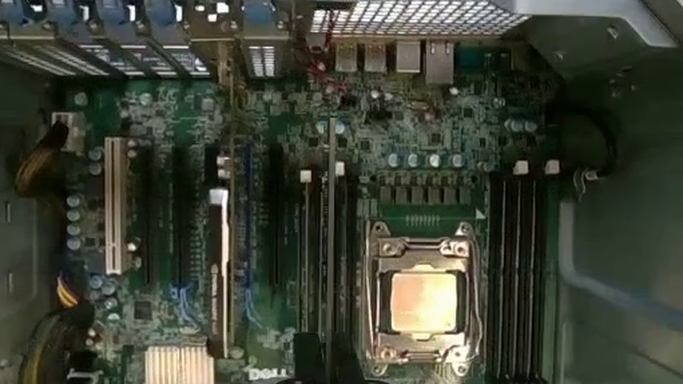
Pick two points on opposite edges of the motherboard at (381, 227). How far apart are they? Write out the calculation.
Physical size ≈ 31.7 cm
Opposite edges: (66, 238), (555, 221)
Size in the image = √((555 - 66)² + (238 - 221)²) = 489 px
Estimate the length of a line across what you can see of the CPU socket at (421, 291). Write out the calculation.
Physical size ≈ 8.1 cm
Opposite edges: (420, 361), (423, 238)
Size in the image = √((423 - 420)² + (361 - 238)²) = 123 px
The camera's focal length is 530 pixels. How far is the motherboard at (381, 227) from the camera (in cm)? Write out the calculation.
Depth = focal length × physical size / size in the image = 530 × 31.7 / 489 = 34.4 cm
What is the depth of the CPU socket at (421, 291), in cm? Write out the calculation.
Depth = focal length × physical size / size in the image = 530 × 8.1 / 123 = 34.9 cm
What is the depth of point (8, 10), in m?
0.215
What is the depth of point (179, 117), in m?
0.340
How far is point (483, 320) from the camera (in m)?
0.347
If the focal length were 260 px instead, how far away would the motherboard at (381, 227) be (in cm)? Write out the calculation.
Depth = focal length × physical size / size in the image = 260 × 31.7 / 489 = 16.9 cm
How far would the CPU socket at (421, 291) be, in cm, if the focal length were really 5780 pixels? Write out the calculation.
Depth = focal length × physical size / size in the image = 5780 × 8.1 / 123 = 380.6 cm
